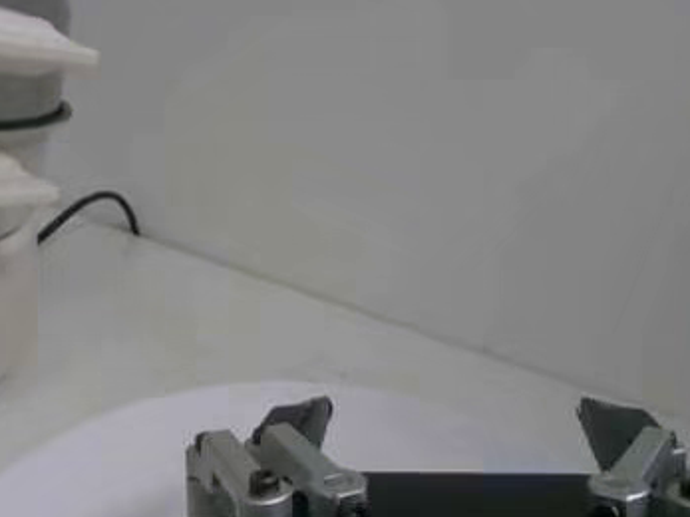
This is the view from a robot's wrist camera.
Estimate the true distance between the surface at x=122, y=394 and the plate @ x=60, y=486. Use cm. 11.8cm
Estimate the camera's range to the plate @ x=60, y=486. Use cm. 27.8cm
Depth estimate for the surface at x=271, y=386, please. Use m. 0.382m
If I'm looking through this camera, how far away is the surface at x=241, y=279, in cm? 61.9cm
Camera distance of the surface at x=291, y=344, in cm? 50.8cm
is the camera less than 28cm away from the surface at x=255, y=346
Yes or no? No
